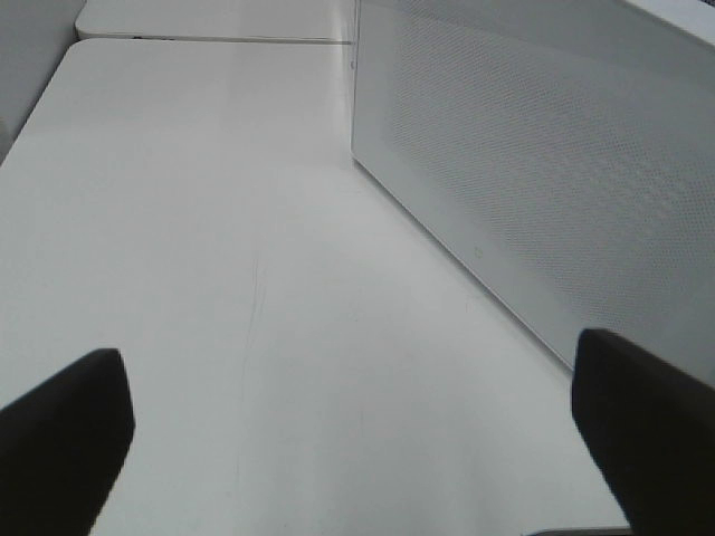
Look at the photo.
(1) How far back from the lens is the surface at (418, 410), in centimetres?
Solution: Approximately 37.9 cm
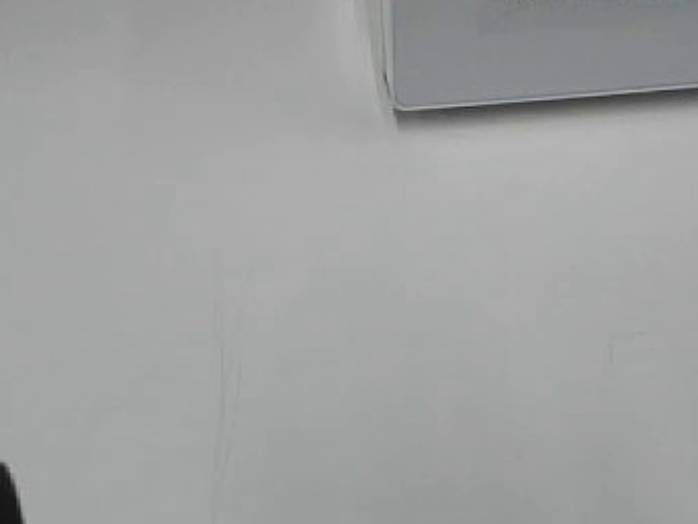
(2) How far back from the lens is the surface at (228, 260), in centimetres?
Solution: Approximately 48.7 cm
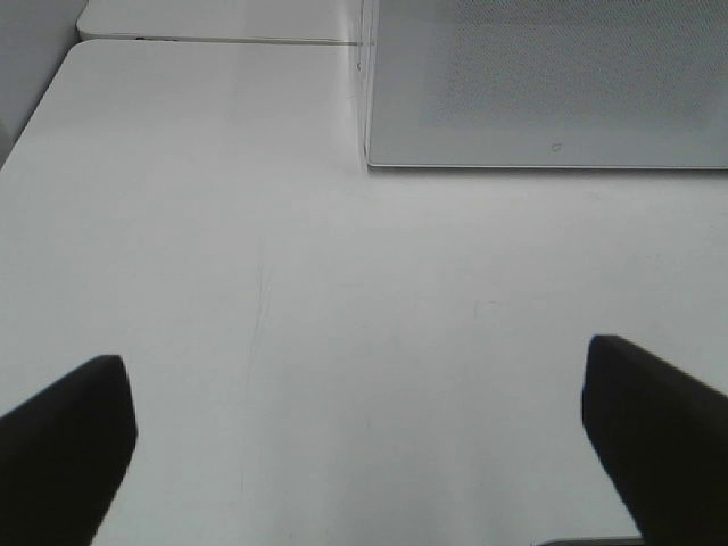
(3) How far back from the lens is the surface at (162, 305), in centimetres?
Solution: Approximately 43.5 cm
